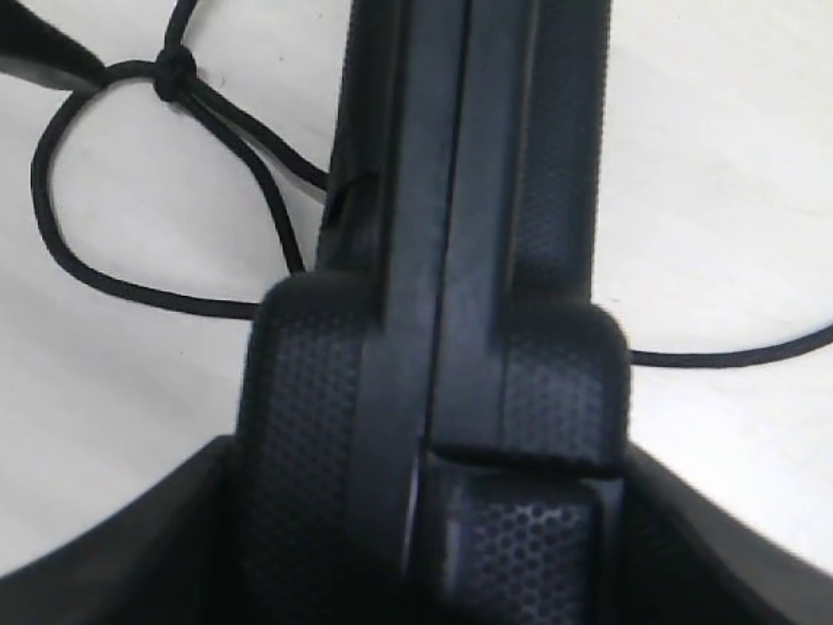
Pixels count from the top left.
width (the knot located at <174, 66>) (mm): 17
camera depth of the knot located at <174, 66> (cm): 31.2
